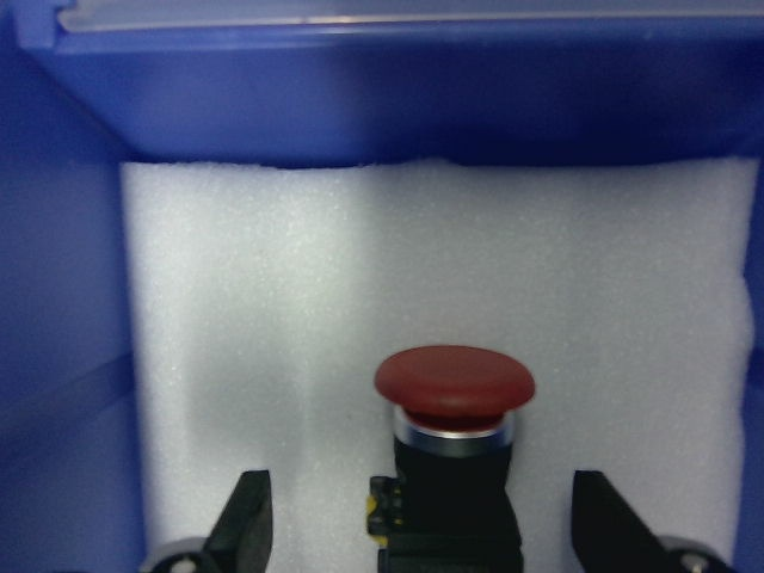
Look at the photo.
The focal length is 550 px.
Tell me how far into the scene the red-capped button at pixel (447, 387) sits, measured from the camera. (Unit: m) Depth: 0.126 m.
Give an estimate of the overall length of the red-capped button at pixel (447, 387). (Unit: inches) My estimate is 1.5 in.
